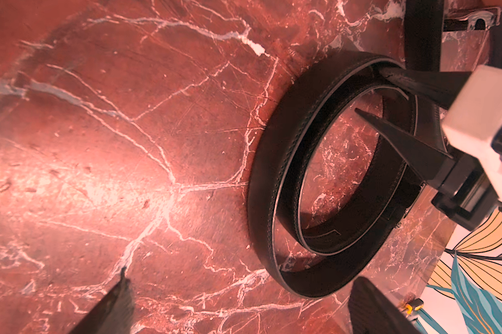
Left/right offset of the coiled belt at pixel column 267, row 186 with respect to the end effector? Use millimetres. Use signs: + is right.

+18

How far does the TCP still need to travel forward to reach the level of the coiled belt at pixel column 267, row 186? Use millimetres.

103

